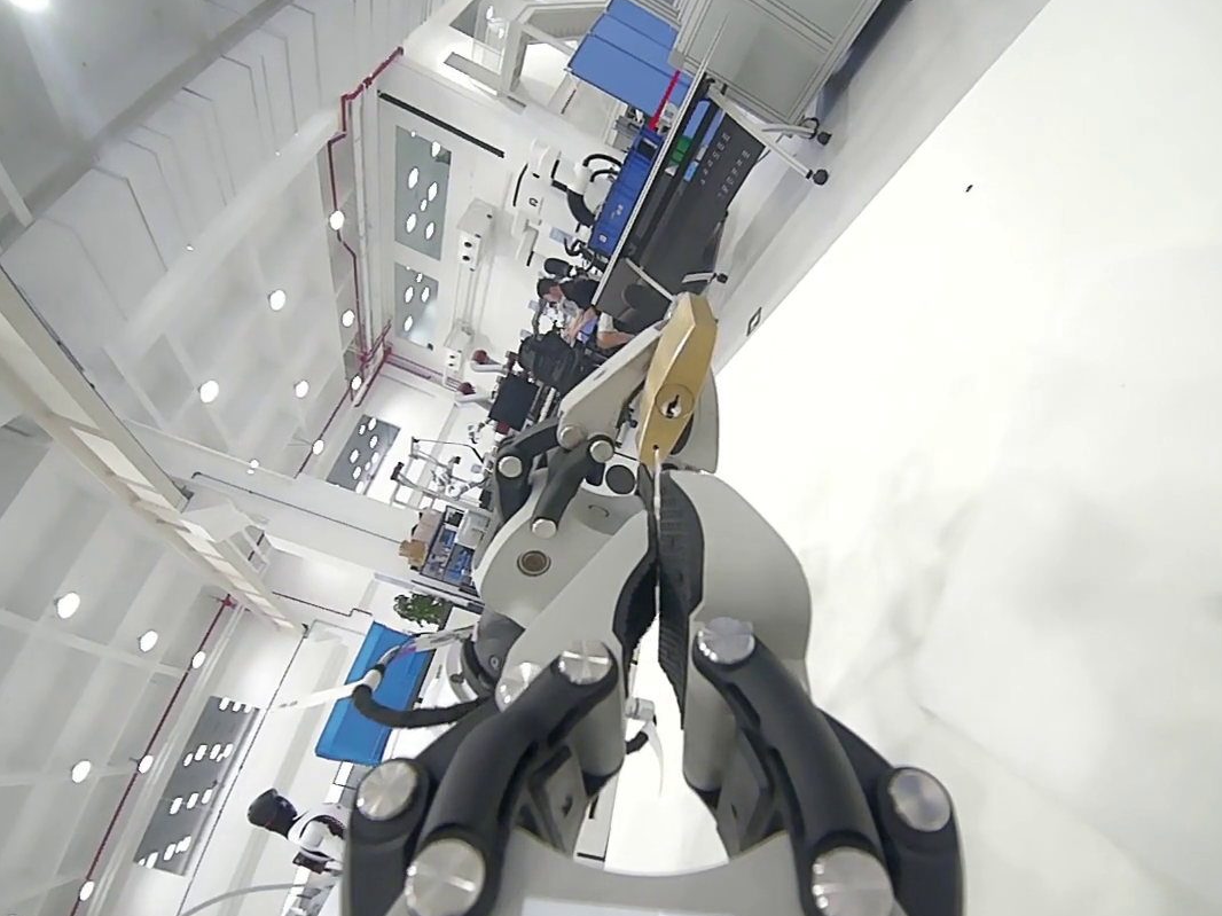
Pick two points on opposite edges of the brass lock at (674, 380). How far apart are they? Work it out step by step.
Physical size ≈ 5.3 cm
Edges: (645, 465), (704, 297)
Size in pixels = √((704 − 645)² + (465 − 297)²) = 178 px
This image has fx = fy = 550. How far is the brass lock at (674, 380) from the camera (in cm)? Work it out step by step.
Depth = focal length × physical size / size in pixels = 550 × 5.3 / 178 = 16.4 cm
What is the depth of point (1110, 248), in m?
0.22
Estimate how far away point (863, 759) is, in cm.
7.6
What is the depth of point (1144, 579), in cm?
16.8
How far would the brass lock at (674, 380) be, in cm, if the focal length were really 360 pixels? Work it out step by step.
Depth = focal length × physical size / size in pixels = 360 × 5.3 / 178 = 10.7 cm
